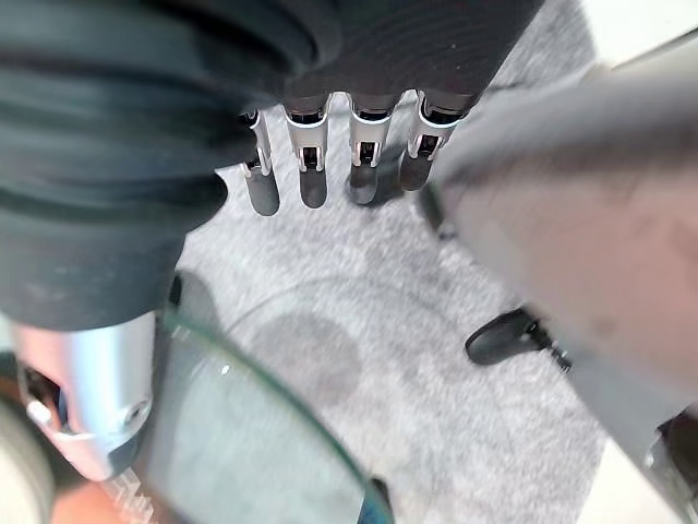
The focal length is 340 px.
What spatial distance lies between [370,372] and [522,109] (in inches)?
22.52

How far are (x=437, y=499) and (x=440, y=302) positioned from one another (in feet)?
1.488

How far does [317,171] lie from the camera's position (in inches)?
5.99

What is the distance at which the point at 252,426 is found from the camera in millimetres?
247

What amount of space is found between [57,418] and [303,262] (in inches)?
20.03

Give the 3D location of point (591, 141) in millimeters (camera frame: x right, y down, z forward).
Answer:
(73, -39, 97)

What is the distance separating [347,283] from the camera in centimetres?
59.8

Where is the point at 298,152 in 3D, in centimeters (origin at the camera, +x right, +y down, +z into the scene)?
(-1.3, -5.1, 13.9)

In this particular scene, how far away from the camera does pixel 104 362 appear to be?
61 mm

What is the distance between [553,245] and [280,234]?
1.631 ft

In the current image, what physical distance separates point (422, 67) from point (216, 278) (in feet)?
1.927

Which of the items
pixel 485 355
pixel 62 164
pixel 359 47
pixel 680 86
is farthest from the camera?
pixel 485 355

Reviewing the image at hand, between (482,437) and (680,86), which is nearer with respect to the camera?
(680,86)

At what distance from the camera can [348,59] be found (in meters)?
0.064

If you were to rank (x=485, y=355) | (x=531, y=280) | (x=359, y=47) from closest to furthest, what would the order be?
(x=359, y=47) < (x=531, y=280) < (x=485, y=355)

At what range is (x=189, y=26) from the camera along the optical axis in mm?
38

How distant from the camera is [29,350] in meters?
0.055

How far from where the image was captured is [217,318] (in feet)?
2.087

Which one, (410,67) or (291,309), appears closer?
(410,67)

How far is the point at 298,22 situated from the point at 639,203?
0.294ft

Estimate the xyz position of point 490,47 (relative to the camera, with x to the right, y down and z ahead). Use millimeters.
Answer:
(31, -45, 67)

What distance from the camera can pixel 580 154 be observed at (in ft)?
0.327

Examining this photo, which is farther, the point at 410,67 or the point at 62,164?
the point at 410,67
